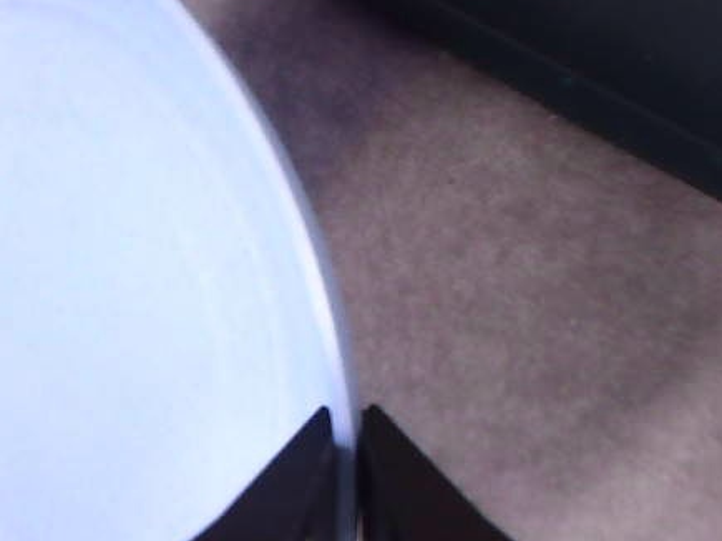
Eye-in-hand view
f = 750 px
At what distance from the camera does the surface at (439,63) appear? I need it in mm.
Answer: Close to 244 mm.
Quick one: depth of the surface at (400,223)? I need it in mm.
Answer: Around 247 mm.
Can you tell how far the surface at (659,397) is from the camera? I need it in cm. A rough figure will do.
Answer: It's roughly 22 cm from the lens.
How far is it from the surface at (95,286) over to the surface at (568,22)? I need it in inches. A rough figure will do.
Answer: About 6 in apart.
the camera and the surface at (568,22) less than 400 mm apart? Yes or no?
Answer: yes
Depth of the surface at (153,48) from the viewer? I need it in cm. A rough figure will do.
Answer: The camera is 12 cm from the surface at (153,48).
